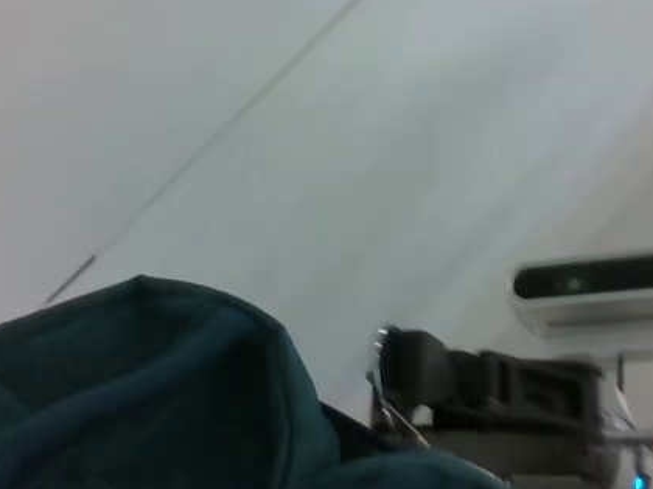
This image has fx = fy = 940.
the surface at (490, 33) depth: 86 centimetres.
camera range to the surface at (443, 334): 142 centimetres.
relative depth the surface at (324, 356) wrt the surface at (367, 55): 38 centimetres.
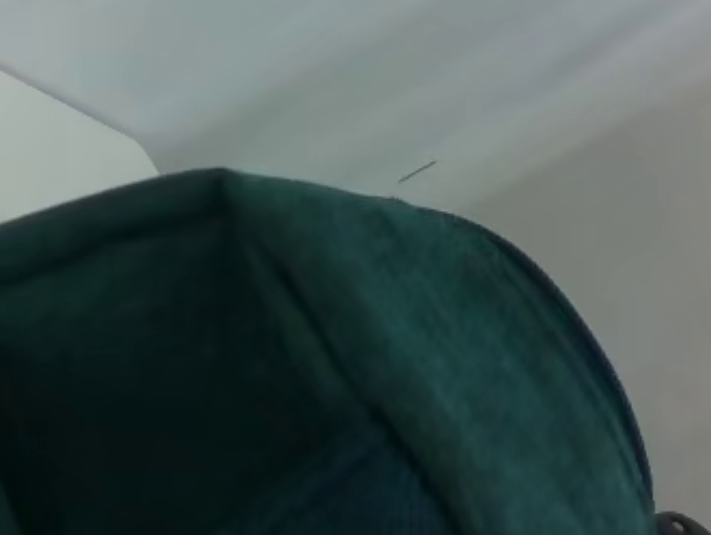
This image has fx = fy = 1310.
the surface at (173, 104) depth: 83 centimetres.
camera range to the surface at (696, 305): 165 centimetres.
relative depth the surface at (427, 145) wrt the surface at (143, 134): 40 centimetres.
